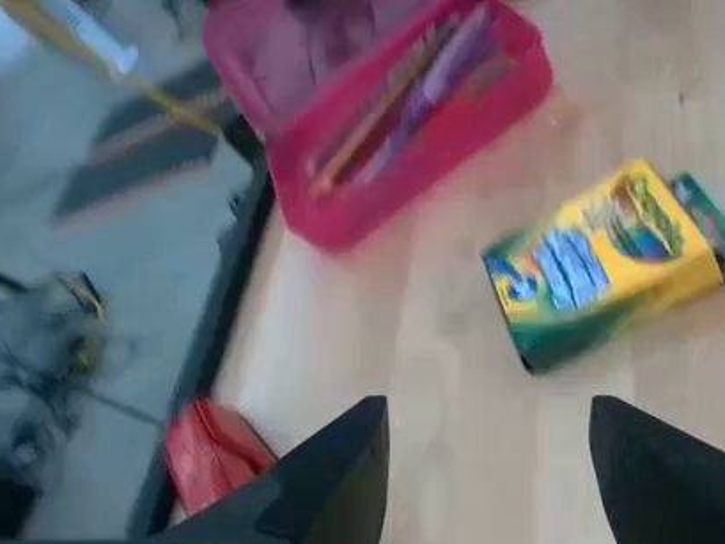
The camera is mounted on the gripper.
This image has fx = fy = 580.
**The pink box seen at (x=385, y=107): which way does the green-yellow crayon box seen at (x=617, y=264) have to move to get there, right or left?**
left

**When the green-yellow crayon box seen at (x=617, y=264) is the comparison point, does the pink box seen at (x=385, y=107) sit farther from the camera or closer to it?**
farther

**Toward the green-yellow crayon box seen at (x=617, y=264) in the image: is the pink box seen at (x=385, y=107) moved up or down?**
down

